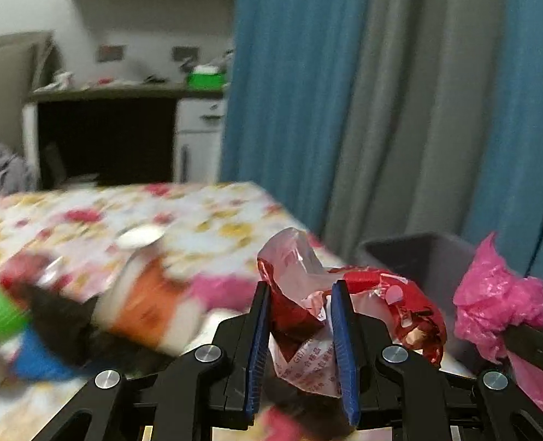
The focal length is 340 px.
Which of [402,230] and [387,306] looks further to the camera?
[402,230]

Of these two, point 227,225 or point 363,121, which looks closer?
point 227,225

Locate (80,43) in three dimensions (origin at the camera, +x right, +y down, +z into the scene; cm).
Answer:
(-111.0, -97.9, 146.1)

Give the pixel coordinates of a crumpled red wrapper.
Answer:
[355, 300]

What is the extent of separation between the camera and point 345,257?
728 mm

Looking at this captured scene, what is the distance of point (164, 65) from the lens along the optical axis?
68.84 inches

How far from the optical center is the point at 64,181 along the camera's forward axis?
146.7 centimetres

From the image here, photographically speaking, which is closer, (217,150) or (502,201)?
(502,201)

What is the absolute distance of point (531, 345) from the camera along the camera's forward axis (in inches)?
4.60

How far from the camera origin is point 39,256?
272 millimetres

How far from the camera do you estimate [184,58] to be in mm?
1778

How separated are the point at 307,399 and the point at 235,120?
1222 mm

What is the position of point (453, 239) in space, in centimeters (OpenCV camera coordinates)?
(32.9, 3.7, 53.9)

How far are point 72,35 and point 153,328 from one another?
1.922 metres

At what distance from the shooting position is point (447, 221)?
565mm

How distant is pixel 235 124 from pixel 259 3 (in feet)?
1.679

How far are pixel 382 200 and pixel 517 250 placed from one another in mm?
293

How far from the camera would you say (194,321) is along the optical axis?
268 millimetres
